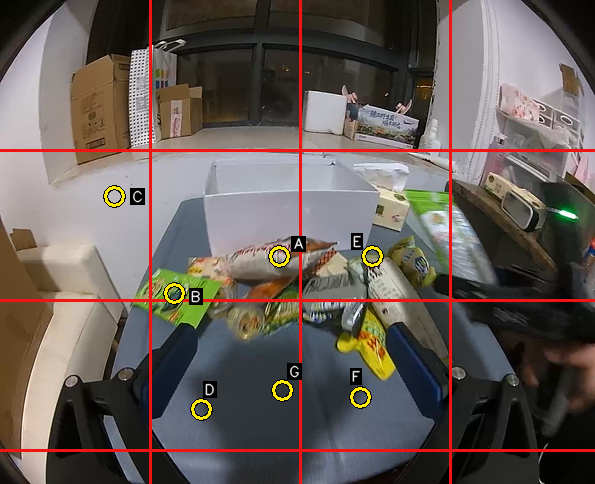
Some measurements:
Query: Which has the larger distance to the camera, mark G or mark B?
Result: Mark B is the more distant one.
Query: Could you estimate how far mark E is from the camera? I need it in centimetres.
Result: It's roughly 29.3 cm from the lens.
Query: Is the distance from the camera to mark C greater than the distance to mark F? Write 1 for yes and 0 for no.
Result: 1
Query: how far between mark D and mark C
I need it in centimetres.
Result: That's roughly 62.1 cm.
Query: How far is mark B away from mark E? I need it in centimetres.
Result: Best guess: 26.3 cm.
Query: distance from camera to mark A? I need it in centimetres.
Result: Somewhere near 23.3 cm.
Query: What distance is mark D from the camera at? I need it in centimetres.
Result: I'd estimate 18.5 cm.
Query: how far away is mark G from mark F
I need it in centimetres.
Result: It's about 8.6 cm.
